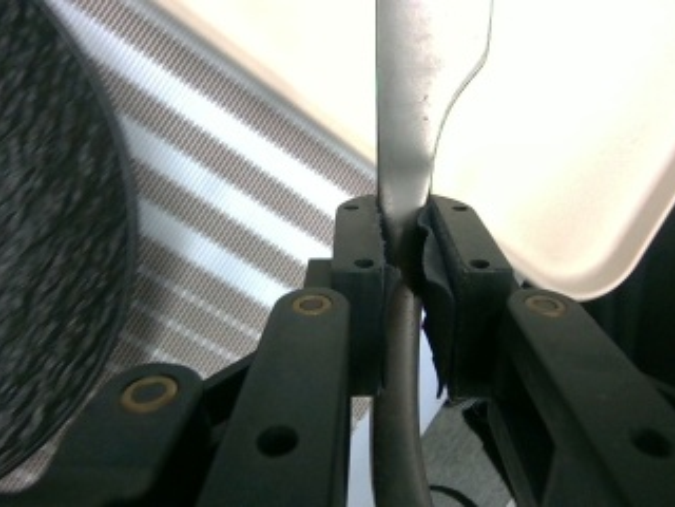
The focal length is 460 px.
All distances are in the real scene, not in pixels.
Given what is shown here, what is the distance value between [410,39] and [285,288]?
0.124 metres

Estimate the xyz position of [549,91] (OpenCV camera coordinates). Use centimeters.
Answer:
(9.7, -7.3, 20.1)

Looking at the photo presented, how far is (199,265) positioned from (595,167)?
0.608ft

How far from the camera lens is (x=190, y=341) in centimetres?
19.0

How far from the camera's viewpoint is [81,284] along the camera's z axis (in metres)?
0.164

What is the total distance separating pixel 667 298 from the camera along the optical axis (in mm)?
240

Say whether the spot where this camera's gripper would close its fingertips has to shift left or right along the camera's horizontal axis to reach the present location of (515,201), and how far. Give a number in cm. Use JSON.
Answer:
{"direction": "right", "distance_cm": 6.4}

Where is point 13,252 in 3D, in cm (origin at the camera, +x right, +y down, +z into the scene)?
(-11.1, 0.0, 16.5)

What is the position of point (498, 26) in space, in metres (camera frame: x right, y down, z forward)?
(0.070, -0.099, 0.194)

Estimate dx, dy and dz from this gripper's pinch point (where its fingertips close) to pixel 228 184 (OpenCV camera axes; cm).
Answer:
(-6.0, -2.9, 7.4)

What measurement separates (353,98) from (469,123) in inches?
2.06

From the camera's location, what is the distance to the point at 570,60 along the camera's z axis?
20.1 centimetres

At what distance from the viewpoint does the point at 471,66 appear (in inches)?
3.63

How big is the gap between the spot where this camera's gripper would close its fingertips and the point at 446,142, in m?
0.103

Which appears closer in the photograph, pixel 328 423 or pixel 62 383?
pixel 328 423

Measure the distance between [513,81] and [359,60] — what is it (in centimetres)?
7.0

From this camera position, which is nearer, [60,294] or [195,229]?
[60,294]

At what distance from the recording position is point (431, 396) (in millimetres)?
209

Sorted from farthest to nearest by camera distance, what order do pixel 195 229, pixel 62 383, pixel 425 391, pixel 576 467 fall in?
pixel 425 391 → pixel 195 229 → pixel 62 383 → pixel 576 467

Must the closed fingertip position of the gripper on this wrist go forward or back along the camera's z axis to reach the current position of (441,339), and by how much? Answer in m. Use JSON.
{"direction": "back", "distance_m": 0.028}

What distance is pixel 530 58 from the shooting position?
0.198m

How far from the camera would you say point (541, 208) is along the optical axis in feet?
0.680

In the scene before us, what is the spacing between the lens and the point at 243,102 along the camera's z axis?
0.596 feet

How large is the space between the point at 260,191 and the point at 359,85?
0.059 meters

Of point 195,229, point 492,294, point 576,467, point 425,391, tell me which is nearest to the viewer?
point 576,467

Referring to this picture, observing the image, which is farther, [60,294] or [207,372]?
[207,372]

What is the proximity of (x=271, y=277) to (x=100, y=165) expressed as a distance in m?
0.073
